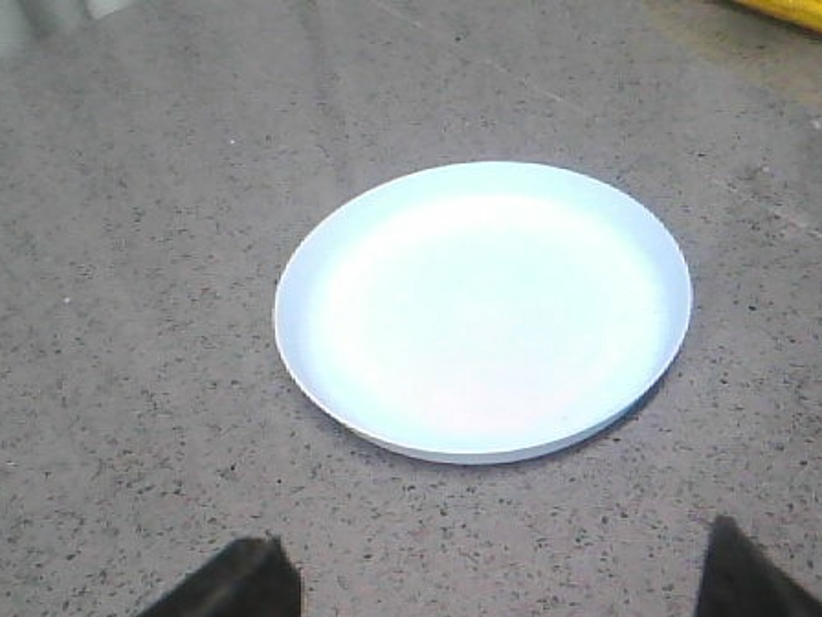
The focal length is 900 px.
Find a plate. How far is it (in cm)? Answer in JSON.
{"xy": [477, 313], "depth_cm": 41.0}
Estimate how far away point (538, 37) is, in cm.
57.4
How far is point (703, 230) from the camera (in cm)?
44.4
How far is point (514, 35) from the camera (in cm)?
57.6
